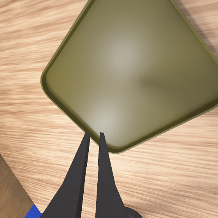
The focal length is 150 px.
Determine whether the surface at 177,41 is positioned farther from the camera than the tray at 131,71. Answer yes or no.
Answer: no
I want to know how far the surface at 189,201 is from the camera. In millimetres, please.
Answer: ~313 millimetres
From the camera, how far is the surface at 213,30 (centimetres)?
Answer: ~16.5 centimetres
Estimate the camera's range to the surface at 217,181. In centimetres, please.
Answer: ~26.4 centimetres
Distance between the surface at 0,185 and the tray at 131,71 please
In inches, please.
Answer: ~26.0 inches
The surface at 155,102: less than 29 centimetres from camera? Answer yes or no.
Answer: yes
